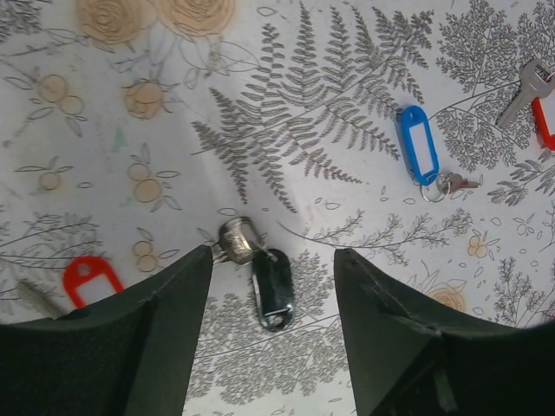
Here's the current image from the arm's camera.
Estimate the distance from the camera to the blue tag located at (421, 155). 20 centimetres.
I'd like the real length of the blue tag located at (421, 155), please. 5 centimetres.
